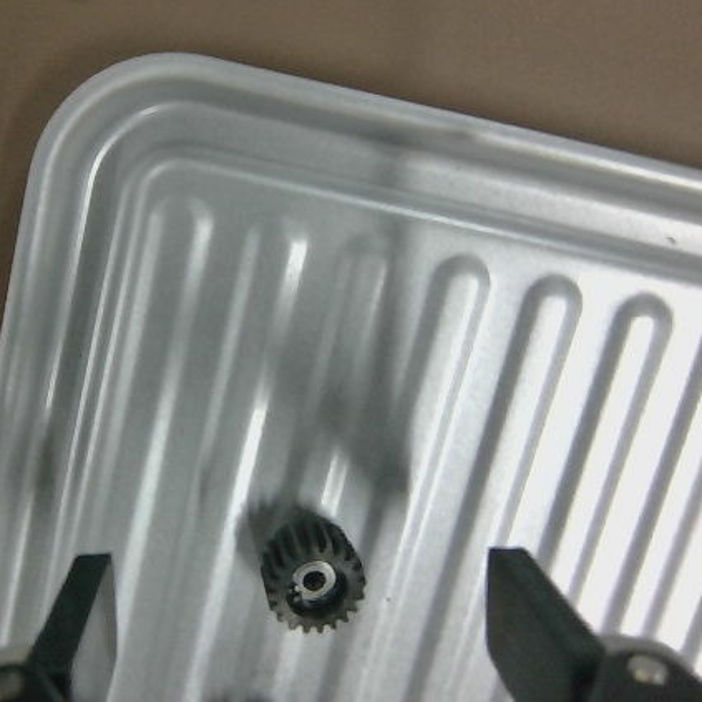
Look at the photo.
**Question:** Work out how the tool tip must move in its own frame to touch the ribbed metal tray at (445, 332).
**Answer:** Right by 3.2 cm, up by 5.0 cm and forward by 1.1 cm

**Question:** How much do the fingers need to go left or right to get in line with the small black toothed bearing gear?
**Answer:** Right by 0.4 cm

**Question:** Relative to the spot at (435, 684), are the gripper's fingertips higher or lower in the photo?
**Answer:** Higher

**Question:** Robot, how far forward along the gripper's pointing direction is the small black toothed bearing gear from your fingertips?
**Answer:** 0.6 cm

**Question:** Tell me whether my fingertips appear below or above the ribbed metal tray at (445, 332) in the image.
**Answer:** Below

